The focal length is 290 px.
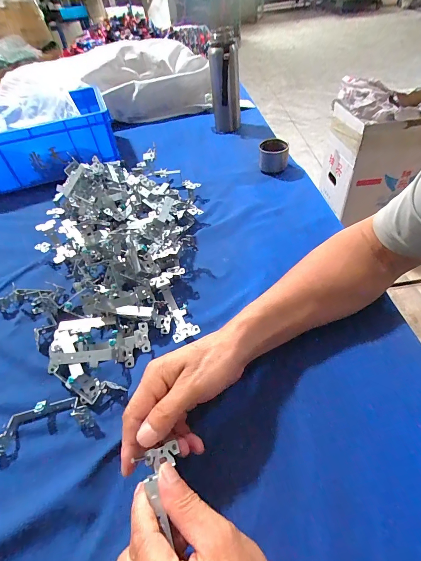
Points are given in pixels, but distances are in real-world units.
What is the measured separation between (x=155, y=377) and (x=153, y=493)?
0.08 m

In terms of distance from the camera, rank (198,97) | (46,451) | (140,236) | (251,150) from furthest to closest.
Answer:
1. (198,97)
2. (251,150)
3. (140,236)
4. (46,451)

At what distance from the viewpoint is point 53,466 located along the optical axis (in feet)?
0.94

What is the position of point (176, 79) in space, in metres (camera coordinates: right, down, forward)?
(-0.105, -0.627, 0.896)

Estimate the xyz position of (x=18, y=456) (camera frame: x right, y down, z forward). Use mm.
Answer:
(-200, 183, 298)

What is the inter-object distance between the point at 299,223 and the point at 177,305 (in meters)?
0.27

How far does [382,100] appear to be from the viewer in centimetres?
105.8

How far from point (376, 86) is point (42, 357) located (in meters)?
1.37

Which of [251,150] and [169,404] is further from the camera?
[251,150]

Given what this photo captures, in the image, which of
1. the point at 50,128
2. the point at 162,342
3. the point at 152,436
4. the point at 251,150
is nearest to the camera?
the point at 152,436

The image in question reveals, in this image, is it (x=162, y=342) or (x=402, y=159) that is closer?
(x=162, y=342)

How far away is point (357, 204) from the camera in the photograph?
1.09 m

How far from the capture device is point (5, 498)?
27.2cm

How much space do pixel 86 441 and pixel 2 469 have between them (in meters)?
0.09

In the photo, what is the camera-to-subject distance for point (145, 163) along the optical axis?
22.54 inches

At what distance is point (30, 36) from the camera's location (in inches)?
76.05

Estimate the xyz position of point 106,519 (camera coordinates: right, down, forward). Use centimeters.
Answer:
(-9.3, 21.4, 25.7)

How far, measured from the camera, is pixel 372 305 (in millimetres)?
358

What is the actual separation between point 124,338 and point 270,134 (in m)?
0.69

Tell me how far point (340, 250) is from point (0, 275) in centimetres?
52.9

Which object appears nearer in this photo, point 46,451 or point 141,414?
point 141,414

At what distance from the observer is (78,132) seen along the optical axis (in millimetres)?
626

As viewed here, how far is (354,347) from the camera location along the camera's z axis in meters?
0.34
